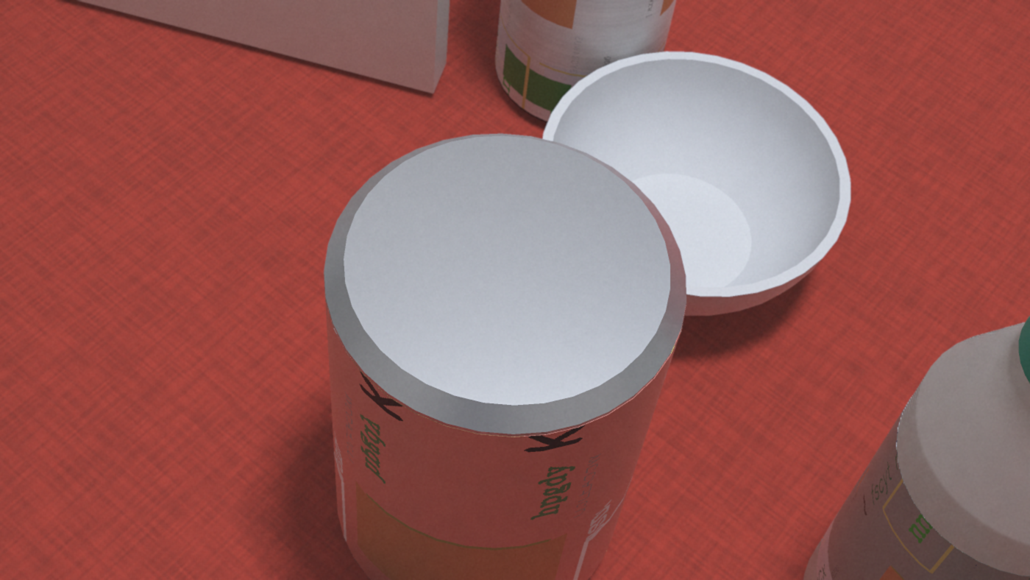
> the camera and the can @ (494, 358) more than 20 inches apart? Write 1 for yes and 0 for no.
0
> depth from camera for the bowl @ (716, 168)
17.1 inches
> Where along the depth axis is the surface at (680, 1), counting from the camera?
19.1 inches
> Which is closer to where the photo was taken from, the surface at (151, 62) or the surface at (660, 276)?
The surface at (660, 276)
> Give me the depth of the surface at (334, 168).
17.0 inches
